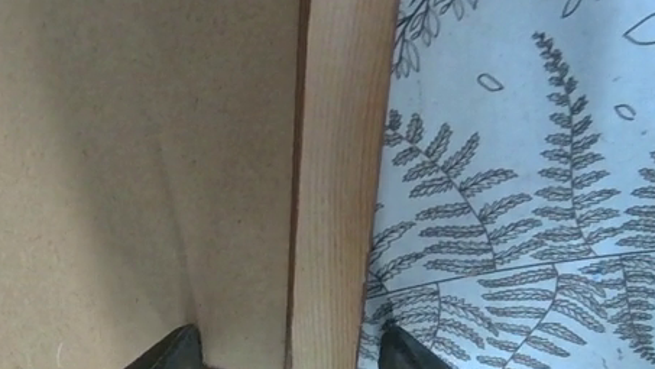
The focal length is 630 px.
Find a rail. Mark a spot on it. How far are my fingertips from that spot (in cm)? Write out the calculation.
Where the fingertips would meet: pixel (288, 342), depth ≈ 14.9 cm
Rail: pixel (344, 128), depth ≈ 12.7 cm
Forward = object depth - fingertip depth = 12.7 - 14.9 = -2.2 cm
Right of the fingertips ≈ 1.1 cm
Down from the fingertips ≈ -4.6 cm
Straight-line distance = √(forward² + right² + down²) = √((-2.2)² + 1.1² + (-4.6)²) = 5.2 cm
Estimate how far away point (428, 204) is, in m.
0.133
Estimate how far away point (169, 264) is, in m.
0.149
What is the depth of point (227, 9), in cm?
12.1
